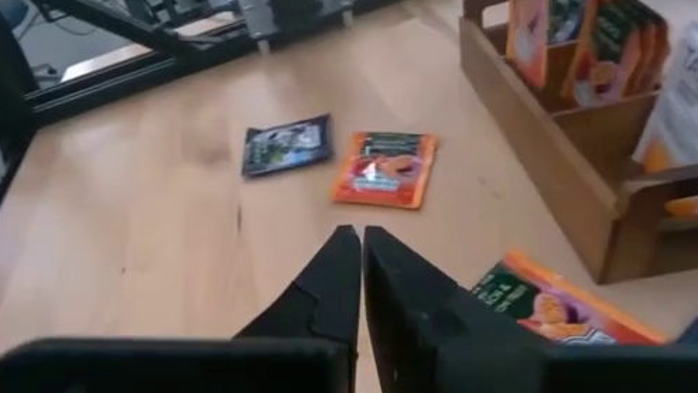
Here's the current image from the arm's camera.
[request] Quick check: how far is point [602, 37] from point [130, 324]?
[A] 6 inches [B] 3 inches [C] 13 inches
[reply] [C] 13 inches
[request] What's the distance to point [130, 324] from the camera position?
[A] 6 inches [B] 11 inches
[reply] [B] 11 inches
[request] Say which is nearer to the lens: point [602, 37] or point [273, 211].
[A] point [273, 211] [B] point [602, 37]
[reply] [B] point [602, 37]
[request] Can you tell me which is farther away, point [277, 352] or point [163, 125]?
[A] point [163, 125] [B] point [277, 352]
[reply] [A] point [163, 125]
[request] In this picture, how far from the camera is point [544, 143]?
[A] 10 inches [B] 6 inches [C] 4 inches
[reply] [A] 10 inches
[request] What distance is there between point [222, 129] and point [277, 352]?
[A] 25 inches [B] 57 inches [C] 38 inches [D] 16 inches
[reply] [D] 16 inches
[request] Find the depth of point [222, 129].
[A] 17 inches [B] 3 inches [C] 10 inches [D] 6 inches
[reply] [A] 17 inches
